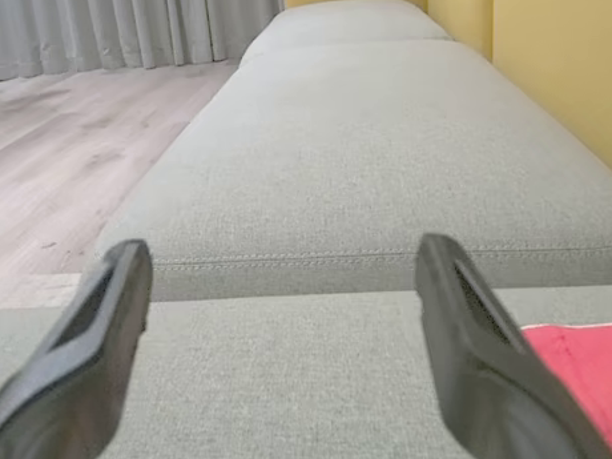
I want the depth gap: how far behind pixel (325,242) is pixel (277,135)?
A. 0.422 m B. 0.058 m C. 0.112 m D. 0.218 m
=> D
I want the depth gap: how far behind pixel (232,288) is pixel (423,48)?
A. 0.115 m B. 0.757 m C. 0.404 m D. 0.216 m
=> B
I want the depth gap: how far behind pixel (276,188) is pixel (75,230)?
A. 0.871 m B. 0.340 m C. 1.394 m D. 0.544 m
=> A
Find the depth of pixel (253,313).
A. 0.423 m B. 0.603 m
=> A
